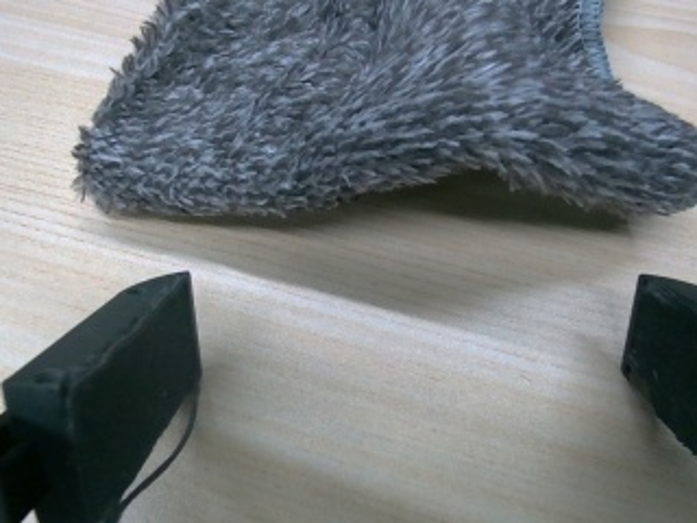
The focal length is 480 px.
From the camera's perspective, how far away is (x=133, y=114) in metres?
0.10

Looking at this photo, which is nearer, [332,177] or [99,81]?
[332,177]

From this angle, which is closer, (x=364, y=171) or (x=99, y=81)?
(x=364, y=171)

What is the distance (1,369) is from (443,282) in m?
0.10

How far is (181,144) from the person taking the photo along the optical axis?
0.321 ft

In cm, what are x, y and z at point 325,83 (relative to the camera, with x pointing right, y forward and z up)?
(-0.5, 9.9, 3.7)

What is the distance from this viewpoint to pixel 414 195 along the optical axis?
0.388 feet

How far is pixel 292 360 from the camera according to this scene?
10.0cm

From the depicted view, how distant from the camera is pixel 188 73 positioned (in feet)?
0.35

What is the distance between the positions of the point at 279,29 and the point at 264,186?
4.9cm

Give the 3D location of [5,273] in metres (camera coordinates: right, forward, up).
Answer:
(-0.079, 0.113, -0.003)

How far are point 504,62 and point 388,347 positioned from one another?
0.06 metres

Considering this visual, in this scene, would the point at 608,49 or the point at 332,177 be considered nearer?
the point at 332,177

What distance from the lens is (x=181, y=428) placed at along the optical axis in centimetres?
9.4

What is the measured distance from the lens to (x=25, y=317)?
0.11m

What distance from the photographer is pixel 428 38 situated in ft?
0.30

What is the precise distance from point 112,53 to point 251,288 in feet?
0.31
